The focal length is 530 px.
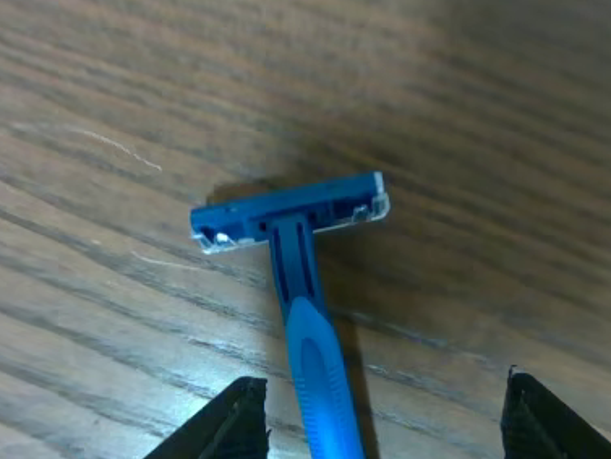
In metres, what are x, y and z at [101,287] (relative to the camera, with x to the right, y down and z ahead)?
(-0.047, 0.014, 0.130)

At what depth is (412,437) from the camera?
124 mm

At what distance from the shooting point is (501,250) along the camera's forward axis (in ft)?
0.394

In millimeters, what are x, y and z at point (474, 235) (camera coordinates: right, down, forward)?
(40, 2, 121)

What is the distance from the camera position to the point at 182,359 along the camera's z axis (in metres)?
0.129

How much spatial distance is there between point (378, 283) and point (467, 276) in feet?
0.069

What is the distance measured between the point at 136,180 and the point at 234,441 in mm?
69

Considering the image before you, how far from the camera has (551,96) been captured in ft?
0.385

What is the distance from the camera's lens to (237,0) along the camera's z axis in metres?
0.124

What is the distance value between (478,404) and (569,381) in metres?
0.022

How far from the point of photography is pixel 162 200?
12.8 centimetres

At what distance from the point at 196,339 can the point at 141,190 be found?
37 millimetres

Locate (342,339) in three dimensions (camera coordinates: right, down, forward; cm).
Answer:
(0.9, 2.6, 12.5)

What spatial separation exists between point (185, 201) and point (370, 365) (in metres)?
0.058

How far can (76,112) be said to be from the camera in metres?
0.129

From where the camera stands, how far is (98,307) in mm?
130

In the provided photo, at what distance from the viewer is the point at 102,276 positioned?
0.130 metres
